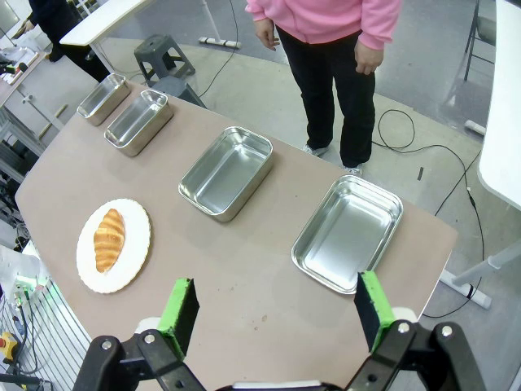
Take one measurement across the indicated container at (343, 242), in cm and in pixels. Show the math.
True size ≈ 13.4 cm
Edges: (314, 212), (382, 253)
Size in the image = √((382 − 314)² + (253 − 212)²) = 79 px
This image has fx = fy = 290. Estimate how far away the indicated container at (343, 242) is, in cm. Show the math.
Depth = focal length × true size ÷ size in the image = 290 × 13.4 ÷ 79 = 49.2 cm
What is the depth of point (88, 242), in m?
0.622
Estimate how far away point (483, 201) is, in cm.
127.3
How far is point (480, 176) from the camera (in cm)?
48.9
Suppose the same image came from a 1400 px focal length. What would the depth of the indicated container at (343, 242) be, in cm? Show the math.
Depth = focal length × true size ÷ size in the image = 1400 × 13.4 ÷ 79 = 237.5 cm
